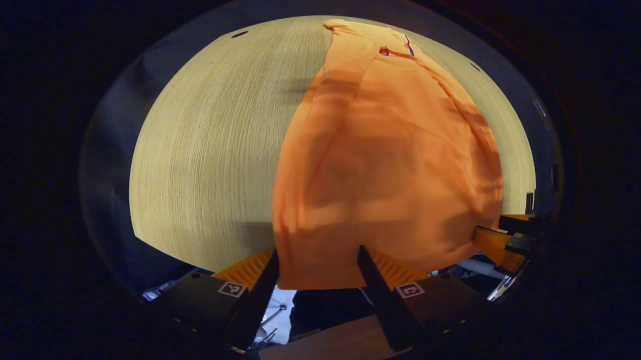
quick check: pixel (330, 271) or pixel (249, 263) closer to cam? Answer: pixel (249, 263)
So how far away from us is pixel (388, 161) in this picture (centimeters)? Answer: approx. 14.7 centimeters
What distance is pixel (419, 189) from the camera at (centimeters)? Answer: approx. 14.4 centimeters
How far is pixel (297, 246) from me, looking through this camera (centimeters)? Answer: approx. 13.3 centimeters
Estimate, in the real 3D scene, the distance from pixel (327, 151) to pixel (330, 271). (Unit: centimeters) Answer: approx. 12.9 centimeters
Can you tell how far pixel (416, 246) is from the camera (centimeters)? Answer: approx. 13.6 centimeters
Depth to pixel (327, 151), please. (Unit: centimeters) Answer: approx. 14.6 centimeters
How far do you reckon pixel (419, 189) is from pixel (388, 161) (centimeters)? Answer: approx. 4.9 centimeters
